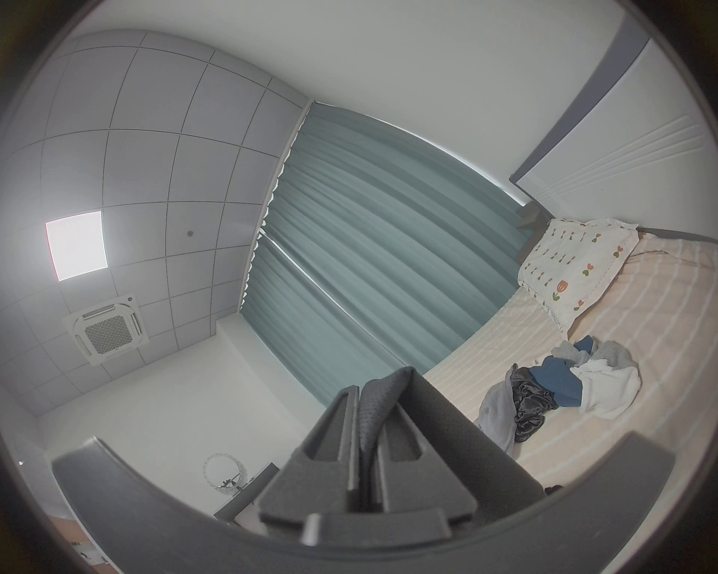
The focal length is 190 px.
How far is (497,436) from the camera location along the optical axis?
1.184 feet

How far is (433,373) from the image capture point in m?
1.315

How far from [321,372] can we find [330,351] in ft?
1.468

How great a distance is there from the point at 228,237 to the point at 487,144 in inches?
102.22

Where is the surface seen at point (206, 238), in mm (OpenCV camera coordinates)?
(-1708, -543, 1793)

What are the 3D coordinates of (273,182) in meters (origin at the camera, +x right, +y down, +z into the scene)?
(-1.020, -1.260, 2.031)

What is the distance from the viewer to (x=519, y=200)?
1.052 meters

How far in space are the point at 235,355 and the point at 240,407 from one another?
32.90 inches

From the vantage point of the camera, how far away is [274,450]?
203.6 centimetres

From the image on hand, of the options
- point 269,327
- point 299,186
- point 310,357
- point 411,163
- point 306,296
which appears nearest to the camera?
point 411,163

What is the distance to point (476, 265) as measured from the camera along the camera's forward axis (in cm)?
135.6

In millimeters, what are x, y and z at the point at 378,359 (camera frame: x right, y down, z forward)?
(216, 767, 1972)

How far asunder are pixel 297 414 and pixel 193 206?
2.860 meters

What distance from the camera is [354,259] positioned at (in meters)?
1.822

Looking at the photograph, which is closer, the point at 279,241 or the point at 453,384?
the point at 453,384

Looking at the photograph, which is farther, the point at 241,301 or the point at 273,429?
the point at 241,301

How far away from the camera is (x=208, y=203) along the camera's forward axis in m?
1.562

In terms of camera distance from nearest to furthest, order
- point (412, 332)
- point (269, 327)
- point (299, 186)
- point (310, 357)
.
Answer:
point (412, 332) → point (299, 186) → point (310, 357) → point (269, 327)

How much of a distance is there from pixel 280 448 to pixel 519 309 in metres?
3.125

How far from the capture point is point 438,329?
160.9 centimetres

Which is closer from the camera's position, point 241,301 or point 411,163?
point 411,163

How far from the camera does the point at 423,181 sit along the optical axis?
4.531ft

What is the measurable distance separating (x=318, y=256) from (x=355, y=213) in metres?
0.598
